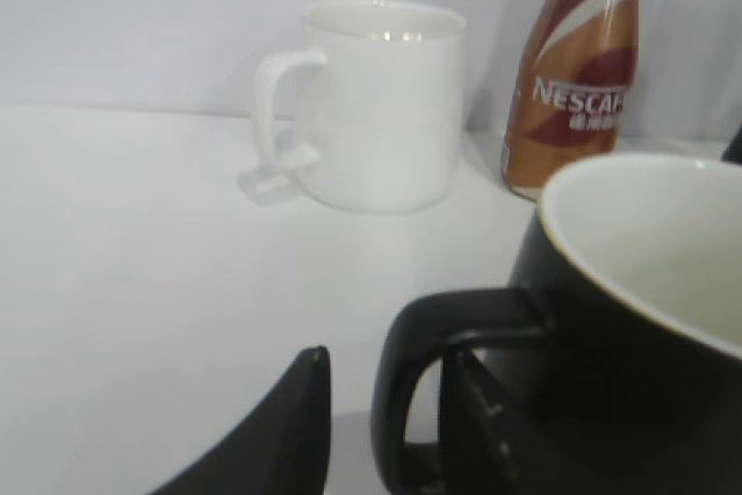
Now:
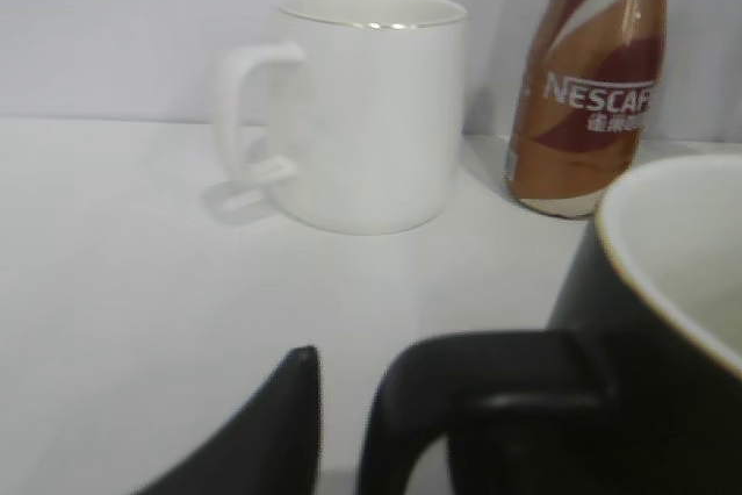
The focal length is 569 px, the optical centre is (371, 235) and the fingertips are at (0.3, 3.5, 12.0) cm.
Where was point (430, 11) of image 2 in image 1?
[434, 22]
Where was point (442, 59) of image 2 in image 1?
[444, 66]
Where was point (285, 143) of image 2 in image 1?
[310, 135]
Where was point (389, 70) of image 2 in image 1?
[398, 75]
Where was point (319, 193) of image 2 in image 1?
[339, 178]
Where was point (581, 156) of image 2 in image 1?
[564, 150]
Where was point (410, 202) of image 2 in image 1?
[416, 188]
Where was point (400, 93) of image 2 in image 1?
[407, 95]
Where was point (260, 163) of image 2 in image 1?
[289, 151]
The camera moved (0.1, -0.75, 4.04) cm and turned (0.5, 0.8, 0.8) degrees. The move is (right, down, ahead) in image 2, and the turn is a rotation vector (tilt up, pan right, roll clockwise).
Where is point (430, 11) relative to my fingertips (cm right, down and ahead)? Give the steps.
Same point in image 1: (434, 22)
Lens distortion: small
Without the rotation = (434, 22) rotated by (-0.5, -0.8, -0.8) degrees = (423, 27)
Disparity in y = 27 - 11 = 16 px
Pixels from centre = 27 - 235 = -208 px
Depth = (focal length · move down - pixels from centre · move ahead) / disparity = (569 · (-0.75) - (-208) · 4.04) / 16 = (-426.75 - (-840.32)) / 16 = 413.57 / 16 = 25.8 cm
Right of the camera = (x - centre x) · depth / focal length = (430 - 371) · 25.8 / 569 = 2.7 cm
Down from the camera = (y - centre y) · depth / focal length = (11 - 235) · 25.8 / 569 = -10.2 cm
Offset = (right, down, depth) - fingertips = (2.7, -10.2, 25.8) - (0.3, 3.5, 12.0) = (2.4, -13.7, 13.8) cm
If I closed now, would that point be between the fingertips? no
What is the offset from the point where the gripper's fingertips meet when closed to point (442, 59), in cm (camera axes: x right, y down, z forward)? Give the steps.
Same point in image 1: (444, 66)
Lens distortion: small, but there's too little parallax to triangulate reliably
Depth by eye ≈ 22.6 cm
Right of the camera = (x - centre x) · depth / focal length = (442 - 371) · 22.6 / 569 = 2.8 cm
Down from the camera = (y - centre y) · depth / focal length = (59 - 235) · 22.6 / 569 = -7.0 cm
Offset = (right, down, depth) - fingertips = (2.8, -7.0, 22.6) - (0.3, 3.5, 12.0) = (2.5, -10.5, 10.6) cm
If I closed now, would that point be between the fingertips? no
